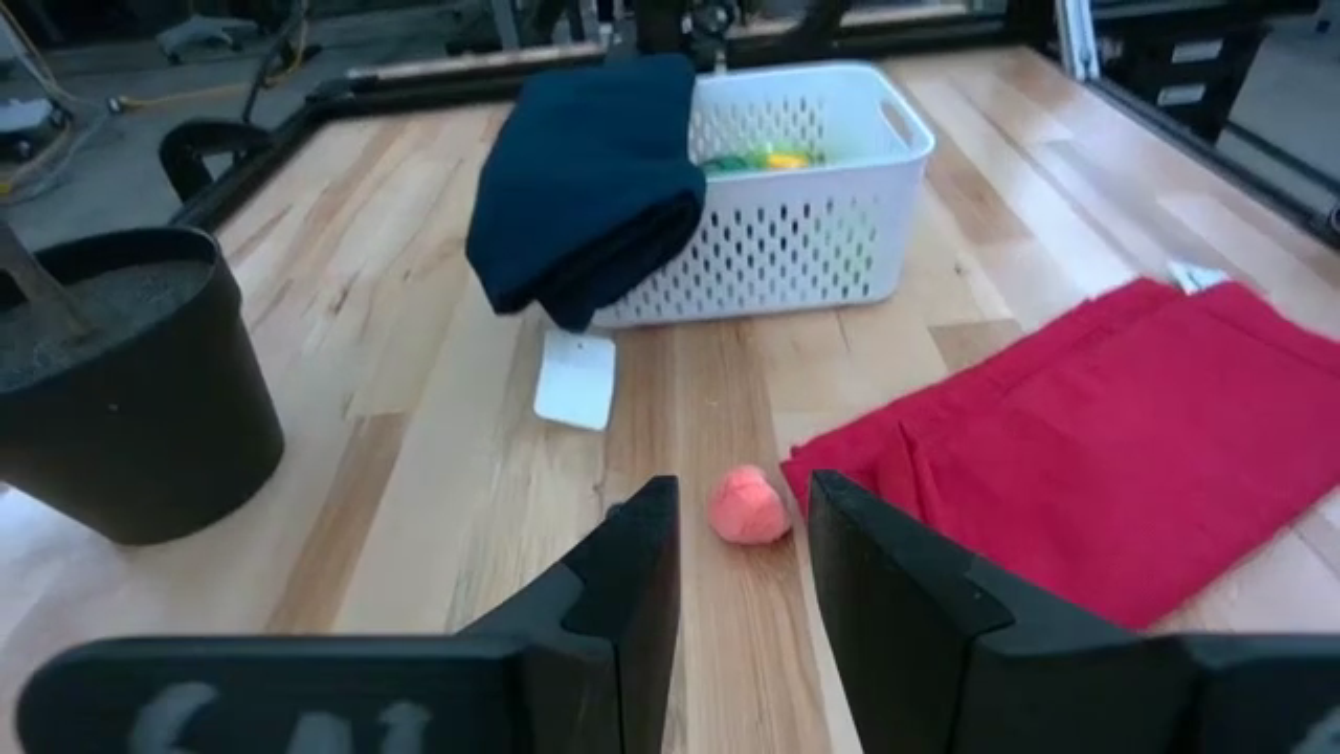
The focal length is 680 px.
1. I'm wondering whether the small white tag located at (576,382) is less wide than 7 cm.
yes
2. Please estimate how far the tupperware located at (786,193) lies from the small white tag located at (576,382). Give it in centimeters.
approx. 13.3 cm
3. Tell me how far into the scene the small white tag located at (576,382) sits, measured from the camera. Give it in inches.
approx. 12.8 in
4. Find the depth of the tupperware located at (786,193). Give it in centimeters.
approx. 31.6 cm
